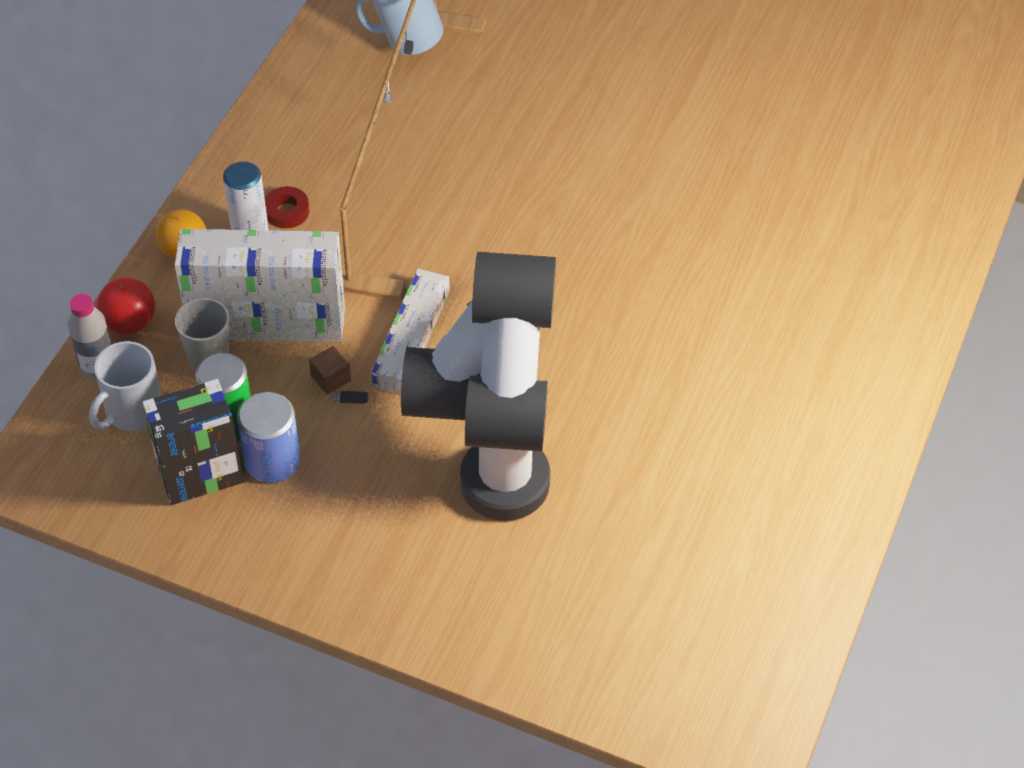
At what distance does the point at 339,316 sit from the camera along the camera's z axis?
8.892ft

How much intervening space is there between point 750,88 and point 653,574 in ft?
2.928

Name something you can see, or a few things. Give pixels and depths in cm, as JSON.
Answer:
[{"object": "cup", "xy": [203, 329], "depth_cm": 270.8}, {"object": "mug", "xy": [124, 386], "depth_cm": 270.1}]

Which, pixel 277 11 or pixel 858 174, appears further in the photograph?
pixel 277 11

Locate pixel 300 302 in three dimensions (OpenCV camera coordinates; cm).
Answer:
(-28.7, -11.1, 268.7)

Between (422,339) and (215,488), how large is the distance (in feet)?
1.162

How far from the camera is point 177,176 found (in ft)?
13.657

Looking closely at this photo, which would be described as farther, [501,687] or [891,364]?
[891,364]

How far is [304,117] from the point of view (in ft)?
9.881

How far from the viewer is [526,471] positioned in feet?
8.393

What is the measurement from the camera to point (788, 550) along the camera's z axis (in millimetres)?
2567

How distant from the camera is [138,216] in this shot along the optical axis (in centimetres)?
409.6

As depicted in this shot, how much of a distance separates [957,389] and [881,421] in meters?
1.227

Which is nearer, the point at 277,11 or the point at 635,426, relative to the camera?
the point at 635,426

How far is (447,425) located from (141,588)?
111.2 centimetres

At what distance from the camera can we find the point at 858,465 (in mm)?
2647

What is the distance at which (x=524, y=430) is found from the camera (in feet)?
8.034

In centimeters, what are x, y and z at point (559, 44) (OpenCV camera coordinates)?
(7.5, -53.4, 311.3)
